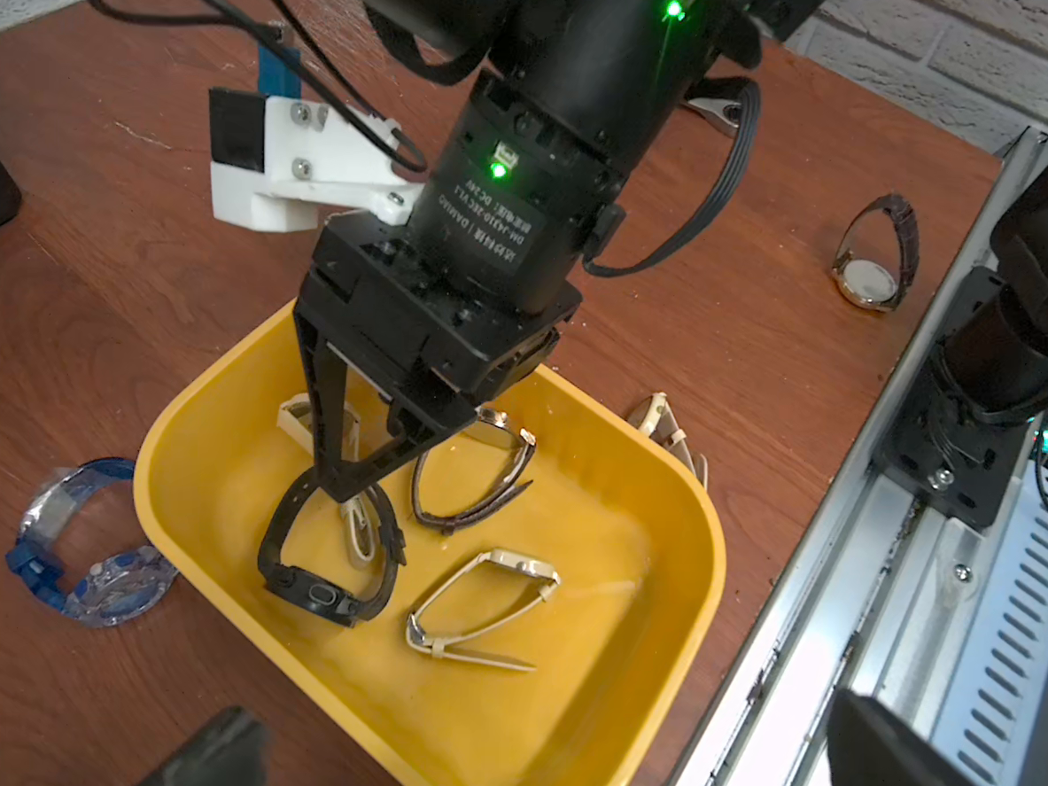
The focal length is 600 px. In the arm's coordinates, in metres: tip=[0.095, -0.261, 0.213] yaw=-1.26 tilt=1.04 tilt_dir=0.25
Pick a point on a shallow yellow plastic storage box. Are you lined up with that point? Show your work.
Shallow yellow plastic storage box: at (516, 751)
Going straight down, the gripper lands at: (513, 758)
Gap right in the picture ≈ 0.001 m
Gap up in the picture ≈ 0.003 m
Picture right, in the arm's axes = (cos(yaw), sin(yaw)) = (cos(-1.26), sin(-1.26)) = (0.306, -0.952)
Picture up, in the arm's axes = (-sin(yaw), cos(yaw)) = (0.952, 0.306)
Move = gap right × picture right + gap up × picture up = 0.001 × (0.306, -0.952) + 0.003 × (0.952, 0.306) = (0.003, 0.000) m
New position = tip + move = (0.095, -0.261) + (0.003, 0.000) = (0.098, -0.261) m
Length of the move = √(0.003² + 0.000²) = 0.003 m
Lined up (within 0.02 m)? 0.003 < 0.02, so yes
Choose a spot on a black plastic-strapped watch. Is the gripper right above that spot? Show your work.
Black plastic-strapped watch: at (864, 279)
Going straight down, the gripper lands at: (513, 758)
Gap right in the picture ≈ 0.242 m
Gap up in the picture ≈ 0.273 m
Picture right, in the arm's axes = (cos(yaw), sin(yaw)) = (cos(-1.26), sin(-1.26)) = (0.306, -0.952)
Picture up, in the arm's axes = (-sin(yaw), cos(yaw)) = (0.952, 0.306)
Move = gap right × picture right + gap up × picture up = 0.242 × (0.306, -0.952) + 0.273 × (0.952, 0.306) = (0.334, -0.147) m
New position = tip + move = (0.095, -0.261) + (0.334, -0.147) = (0.429, -0.408) m
Length of the move = √(0.334² + (-0.147)²) = 0.365 m
Lined up (within 0.02 m)? 0.365 ≥ 0.02, so no
